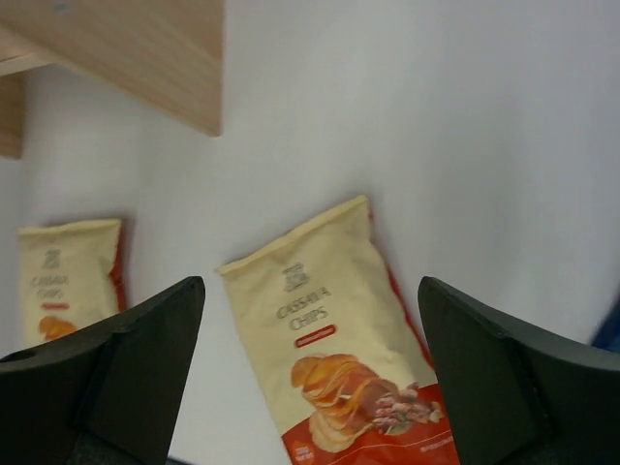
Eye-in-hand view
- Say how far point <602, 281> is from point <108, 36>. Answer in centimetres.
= 47.1
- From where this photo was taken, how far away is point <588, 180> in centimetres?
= 33.0
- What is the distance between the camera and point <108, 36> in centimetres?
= 31.9
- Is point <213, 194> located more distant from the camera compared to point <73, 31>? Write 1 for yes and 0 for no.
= 1
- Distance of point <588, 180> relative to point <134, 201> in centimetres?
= 52.2
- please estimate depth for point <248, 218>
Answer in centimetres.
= 45.0
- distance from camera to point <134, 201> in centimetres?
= 51.7
